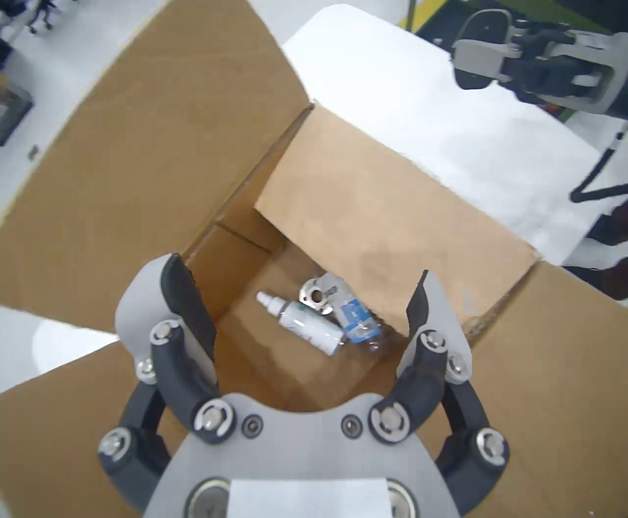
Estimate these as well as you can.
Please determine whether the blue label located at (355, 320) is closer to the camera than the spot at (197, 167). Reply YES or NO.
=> NO
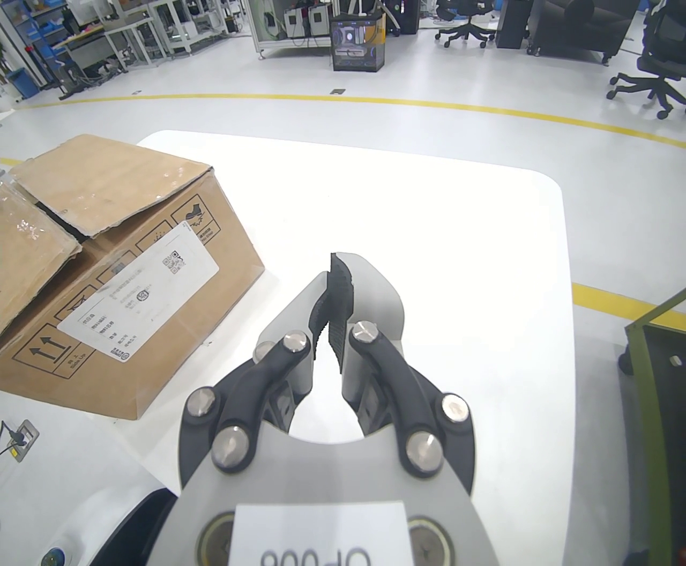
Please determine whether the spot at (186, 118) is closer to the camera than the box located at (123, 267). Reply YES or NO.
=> NO
